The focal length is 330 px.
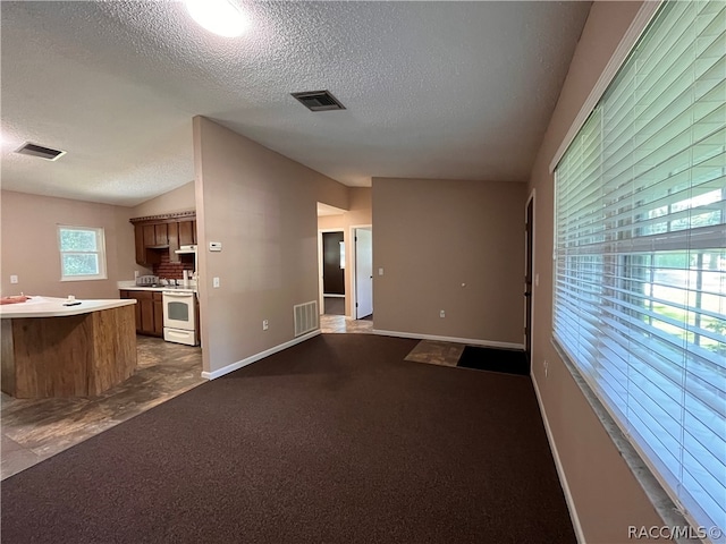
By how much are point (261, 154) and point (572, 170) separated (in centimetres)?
353

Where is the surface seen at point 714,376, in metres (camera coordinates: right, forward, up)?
(0.78, 0.72, -0.23)

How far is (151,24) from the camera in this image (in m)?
1.96

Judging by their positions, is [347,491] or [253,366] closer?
[347,491]

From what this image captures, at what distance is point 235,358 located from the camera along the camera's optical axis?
3895mm

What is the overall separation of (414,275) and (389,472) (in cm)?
362

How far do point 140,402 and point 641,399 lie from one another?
3.70 m

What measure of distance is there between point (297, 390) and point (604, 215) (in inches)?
116

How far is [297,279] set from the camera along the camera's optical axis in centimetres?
509

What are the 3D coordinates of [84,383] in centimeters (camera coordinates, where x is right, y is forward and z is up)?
(-275, 321, -111)

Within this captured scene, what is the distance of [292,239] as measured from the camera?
194 inches

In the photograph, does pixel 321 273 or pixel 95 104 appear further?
pixel 321 273

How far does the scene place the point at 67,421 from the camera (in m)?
2.73

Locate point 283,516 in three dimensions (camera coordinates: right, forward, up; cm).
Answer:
(-42, 172, -130)

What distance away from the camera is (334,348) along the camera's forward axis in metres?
4.82

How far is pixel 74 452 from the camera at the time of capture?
227 centimetres

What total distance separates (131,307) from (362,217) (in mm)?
4287

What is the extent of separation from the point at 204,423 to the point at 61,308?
1.75 meters

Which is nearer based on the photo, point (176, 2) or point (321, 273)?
point (176, 2)

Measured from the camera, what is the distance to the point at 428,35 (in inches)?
74.0

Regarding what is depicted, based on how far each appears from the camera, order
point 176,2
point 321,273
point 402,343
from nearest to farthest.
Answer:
point 176,2
point 402,343
point 321,273

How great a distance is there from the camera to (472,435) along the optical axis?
8.16ft

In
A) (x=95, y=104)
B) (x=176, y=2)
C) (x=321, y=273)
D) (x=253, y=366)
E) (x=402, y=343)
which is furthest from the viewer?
(x=321, y=273)
